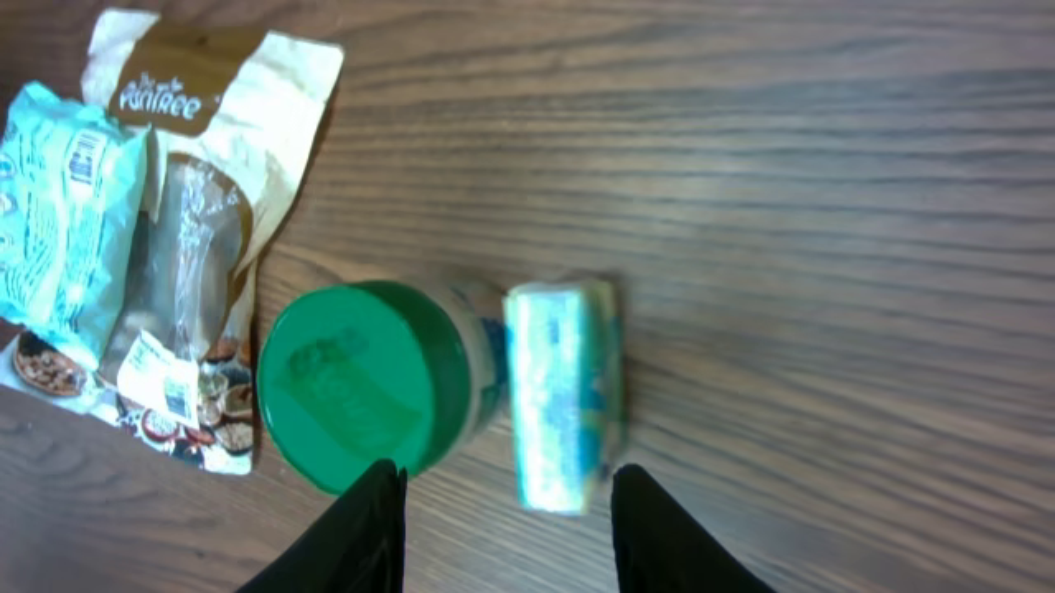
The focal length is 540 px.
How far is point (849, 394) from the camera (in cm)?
18.7
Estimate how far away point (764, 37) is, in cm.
19.0
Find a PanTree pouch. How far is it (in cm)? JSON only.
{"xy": [228, 88], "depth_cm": 24.7}
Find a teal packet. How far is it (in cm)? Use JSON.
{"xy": [71, 158], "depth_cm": 25.1}
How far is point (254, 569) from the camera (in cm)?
29.4
